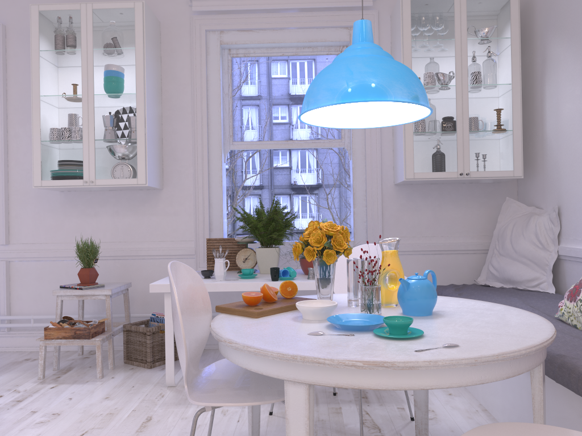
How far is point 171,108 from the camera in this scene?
3.94m

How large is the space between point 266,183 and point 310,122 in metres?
4.98

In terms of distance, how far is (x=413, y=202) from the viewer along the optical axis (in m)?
3.89

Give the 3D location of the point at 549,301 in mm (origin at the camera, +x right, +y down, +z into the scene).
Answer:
(1478, 476, 2884)

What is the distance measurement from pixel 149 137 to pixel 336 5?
67.8 inches

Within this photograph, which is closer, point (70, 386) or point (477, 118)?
point (70, 386)

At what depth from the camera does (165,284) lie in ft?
9.56

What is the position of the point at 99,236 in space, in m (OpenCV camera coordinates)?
(-1.50, 0.14, 3.95)

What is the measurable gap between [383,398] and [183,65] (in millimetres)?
2828

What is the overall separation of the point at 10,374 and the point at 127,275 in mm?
1028

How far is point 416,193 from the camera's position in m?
3.89

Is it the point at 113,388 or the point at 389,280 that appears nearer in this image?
the point at 389,280

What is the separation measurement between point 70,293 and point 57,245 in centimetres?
75

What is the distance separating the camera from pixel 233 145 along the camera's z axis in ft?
13.3

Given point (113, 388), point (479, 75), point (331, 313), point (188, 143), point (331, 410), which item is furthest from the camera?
point (188, 143)

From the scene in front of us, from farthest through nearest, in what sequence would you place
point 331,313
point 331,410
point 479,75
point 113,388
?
point 479,75 → point 113,388 → point 331,410 → point 331,313

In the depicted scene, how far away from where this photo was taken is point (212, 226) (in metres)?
3.96

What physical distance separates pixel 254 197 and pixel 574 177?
4.77m

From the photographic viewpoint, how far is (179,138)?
3936 millimetres

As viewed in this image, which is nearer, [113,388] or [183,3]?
[113,388]

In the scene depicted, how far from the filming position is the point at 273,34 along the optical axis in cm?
396

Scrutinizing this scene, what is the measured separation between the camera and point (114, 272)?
395 cm

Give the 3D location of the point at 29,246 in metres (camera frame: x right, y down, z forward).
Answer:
(-2.05, 0.22, 3.96)
